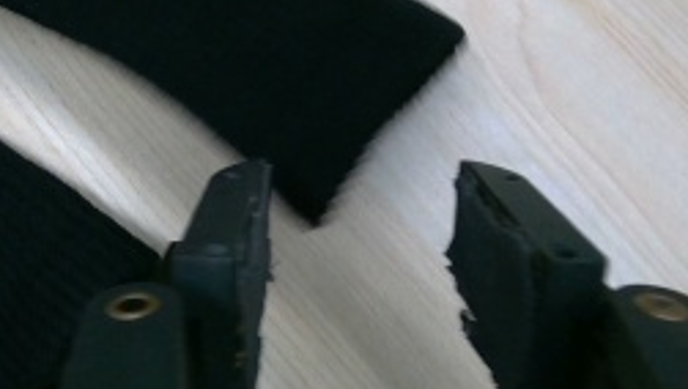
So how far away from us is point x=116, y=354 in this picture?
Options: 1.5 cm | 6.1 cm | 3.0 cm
6.1 cm
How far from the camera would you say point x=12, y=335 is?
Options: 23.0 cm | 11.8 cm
11.8 cm
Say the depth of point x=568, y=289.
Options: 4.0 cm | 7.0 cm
7.0 cm
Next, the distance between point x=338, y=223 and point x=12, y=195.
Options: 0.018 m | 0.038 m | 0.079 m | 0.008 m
0.079 m
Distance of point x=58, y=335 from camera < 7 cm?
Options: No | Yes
No
